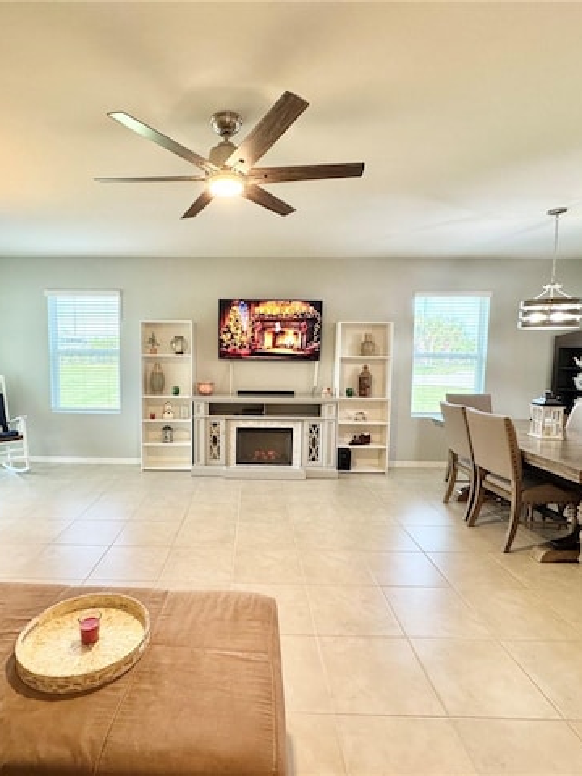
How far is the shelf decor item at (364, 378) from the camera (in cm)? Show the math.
Opposite edges: (365, 364), (364, 397)
Actual size: about 39.1 cm
Size in the image = sqrt((365 - 364)^2 + (397 - 364)^2) = 33 px
Focal length: about 420 px
Depth = focal length * actual size / size in the image = 420 * 39.1 / 33 = 497.6 cm
